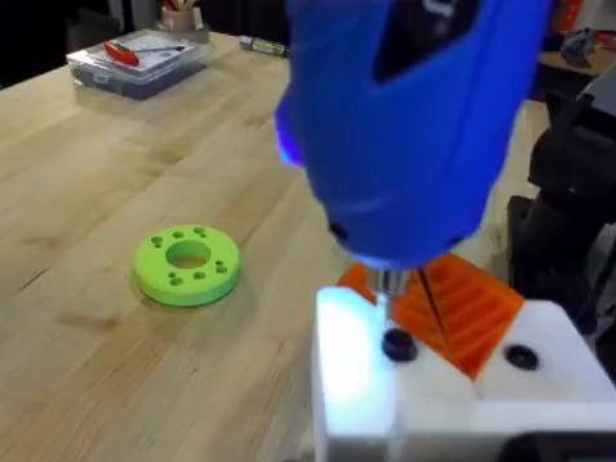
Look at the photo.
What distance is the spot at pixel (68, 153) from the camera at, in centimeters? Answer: About 53.5 cm.
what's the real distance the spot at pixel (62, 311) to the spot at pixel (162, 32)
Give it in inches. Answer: About 25.1 in.
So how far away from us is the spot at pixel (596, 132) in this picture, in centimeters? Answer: About 38.1 cm.
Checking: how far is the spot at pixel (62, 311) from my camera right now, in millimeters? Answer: About 352 mm.
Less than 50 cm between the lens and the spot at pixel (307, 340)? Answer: Yes.
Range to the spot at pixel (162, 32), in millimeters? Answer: About 832 mm.
